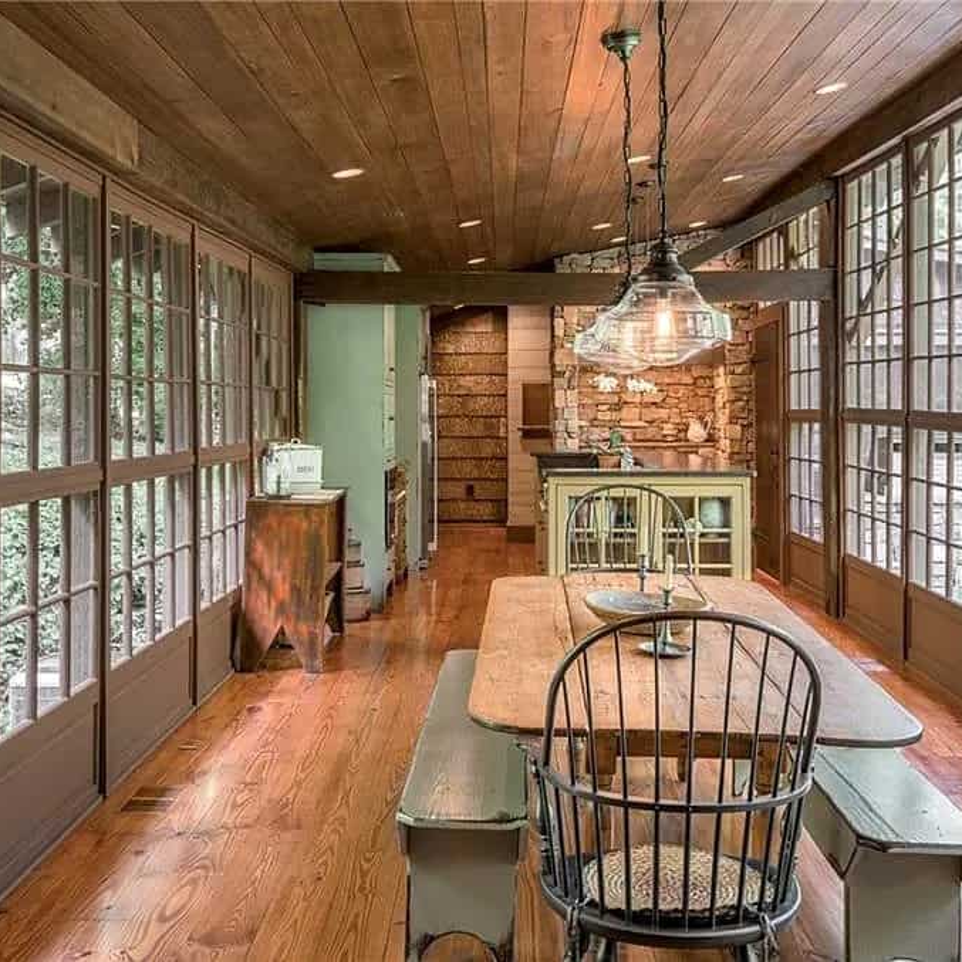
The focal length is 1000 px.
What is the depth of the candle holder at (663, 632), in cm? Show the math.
Edge pixels: (663, 587), (663, 658)
Physical size ≈ 18.8 cm
Size in pixels = 658 - 587 = 71 px
Depth = focal length * physical size / size in pixels = 1000 * 18.8 / 71 = 264.8 cm
